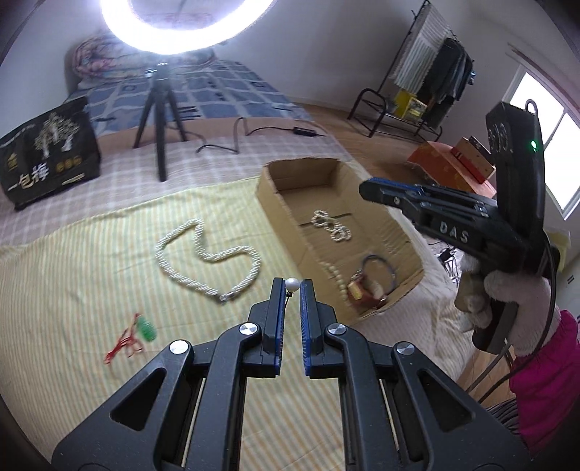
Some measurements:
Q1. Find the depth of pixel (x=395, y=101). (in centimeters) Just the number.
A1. 177.5

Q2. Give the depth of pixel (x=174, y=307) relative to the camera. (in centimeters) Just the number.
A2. 21.8

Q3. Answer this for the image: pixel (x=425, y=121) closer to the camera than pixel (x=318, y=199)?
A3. no

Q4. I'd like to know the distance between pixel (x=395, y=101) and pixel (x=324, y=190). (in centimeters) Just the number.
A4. 204.2

